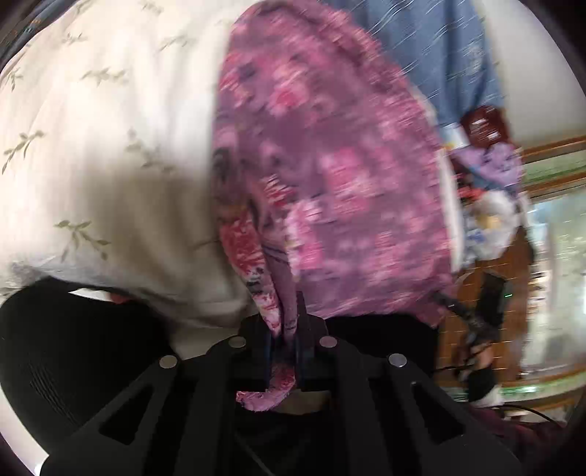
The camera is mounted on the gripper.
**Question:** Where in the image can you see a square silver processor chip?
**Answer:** I can't tell, because I don't see any square silver processor chip.

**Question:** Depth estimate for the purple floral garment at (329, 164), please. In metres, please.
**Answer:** 0.123 meters

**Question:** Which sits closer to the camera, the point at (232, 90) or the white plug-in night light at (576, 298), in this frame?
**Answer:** I can't find the white plug-in night light in this picture.

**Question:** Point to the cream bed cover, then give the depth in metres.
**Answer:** (102, 154), 0.071 meters

